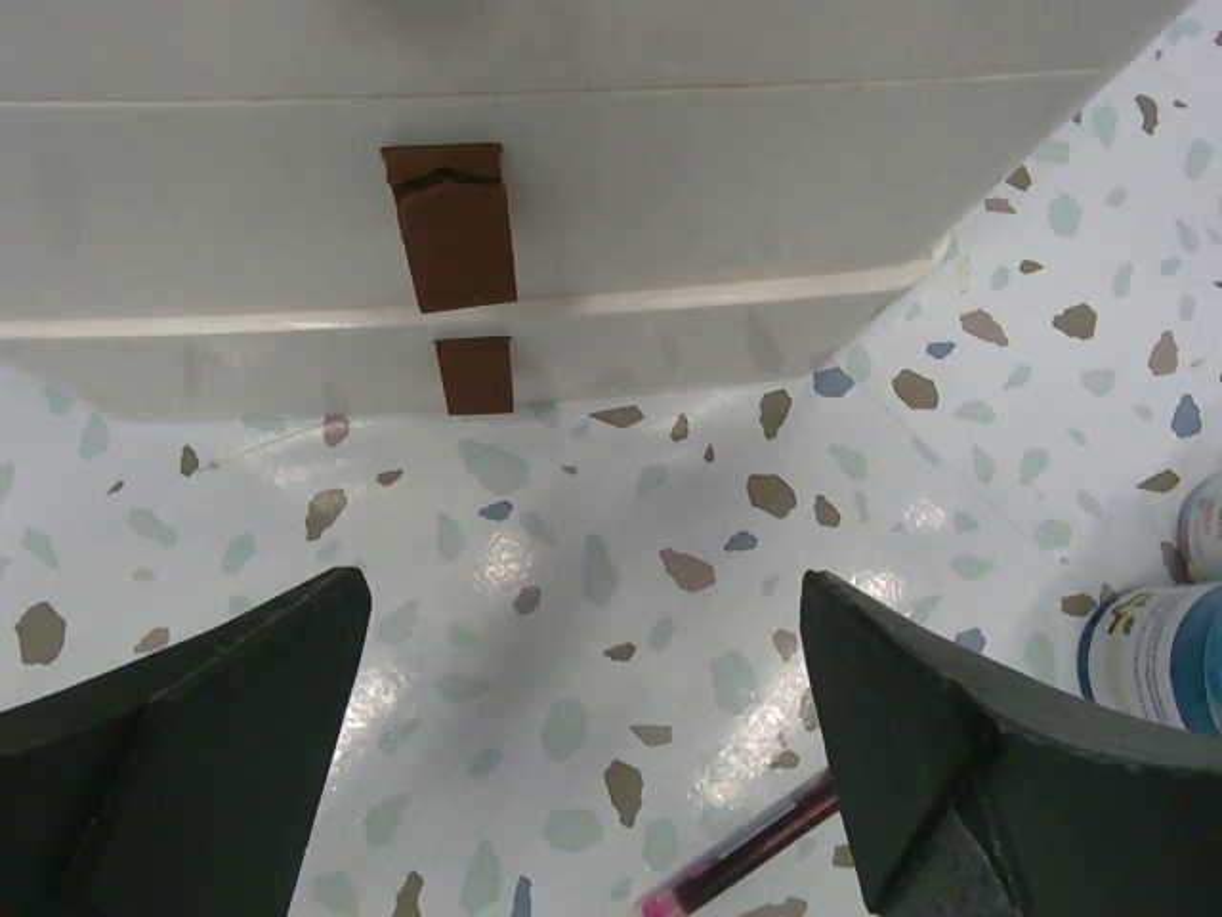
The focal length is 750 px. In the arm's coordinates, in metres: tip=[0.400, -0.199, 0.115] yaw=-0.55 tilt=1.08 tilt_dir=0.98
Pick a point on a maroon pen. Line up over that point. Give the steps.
Maroon pen: pixel (812, 803)
Spot straight below the gripper: (571, 610)
Gap right in the image ≈ 0.078 m
Gap up in the image ≈ -0.061 m
Image right, in the arm's axes = (cos(yaw), sin(yaw)) = (cos(-0.55), sin(-0.55)) = (0.853, -0.523)
Image up, in the arm's axes = (-sin(yaw), cos(yaw)) = (0.523, 0.853)
Move = gap right × image right + gap up × image up = 0.078 × (0.853, -0.523) + (-0.061) × (0.523, 0.853) = (0.035, -0.093) m
New position = tip + move = (0.400, -0.199) + (0.035, -0.093) = (0.435, -0.292) m
Length of the move = √(0.035² + (-0.093)²) = 0.099 m
Already lined up (within 0.02 m)? 0.099 ≥ 0.02, so no
